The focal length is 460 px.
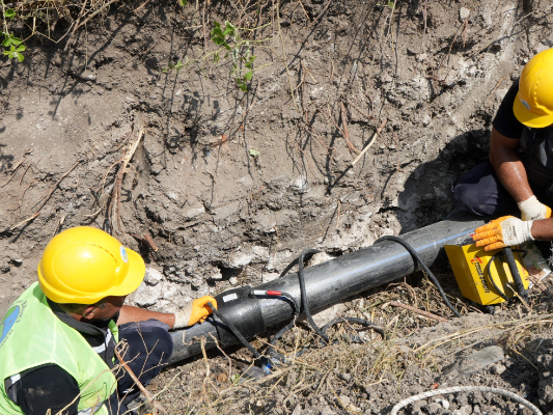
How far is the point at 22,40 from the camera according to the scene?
2.60 meters

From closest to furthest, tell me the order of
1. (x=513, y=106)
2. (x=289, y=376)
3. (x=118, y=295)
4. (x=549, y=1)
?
(x=118, y=295)
(x=289, y=376)
(x=513, y=106)
(x=549, y=1)

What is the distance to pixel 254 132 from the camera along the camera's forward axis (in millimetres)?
3142

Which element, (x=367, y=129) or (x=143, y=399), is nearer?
(x=143, y=399)

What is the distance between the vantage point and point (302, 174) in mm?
3194

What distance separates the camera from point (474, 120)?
3524mm

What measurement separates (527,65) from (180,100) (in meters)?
2.10

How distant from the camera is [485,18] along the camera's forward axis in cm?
332

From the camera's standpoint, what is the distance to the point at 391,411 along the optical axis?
1.97 m

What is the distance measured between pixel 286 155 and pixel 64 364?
189cm

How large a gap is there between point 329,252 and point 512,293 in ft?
4.07

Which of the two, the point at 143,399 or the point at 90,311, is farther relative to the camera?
the point at 143,399

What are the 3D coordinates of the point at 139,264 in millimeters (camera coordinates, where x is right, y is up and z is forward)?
(-662, -274, 2248)

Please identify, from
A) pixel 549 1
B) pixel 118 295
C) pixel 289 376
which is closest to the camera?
pixel 118 295

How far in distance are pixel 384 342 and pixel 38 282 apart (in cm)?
174

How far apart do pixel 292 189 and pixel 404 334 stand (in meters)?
1.22

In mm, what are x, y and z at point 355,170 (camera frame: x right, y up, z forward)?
(565, 264, 3294)

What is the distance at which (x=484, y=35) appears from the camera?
337 centimetres

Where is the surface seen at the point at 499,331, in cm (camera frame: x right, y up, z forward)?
(122, -68, 249)

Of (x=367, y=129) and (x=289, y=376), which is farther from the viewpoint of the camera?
(x=367, y=129)

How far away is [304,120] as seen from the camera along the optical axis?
3.17 metres

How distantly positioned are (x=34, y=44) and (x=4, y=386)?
193cm

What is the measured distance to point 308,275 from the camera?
116 inches
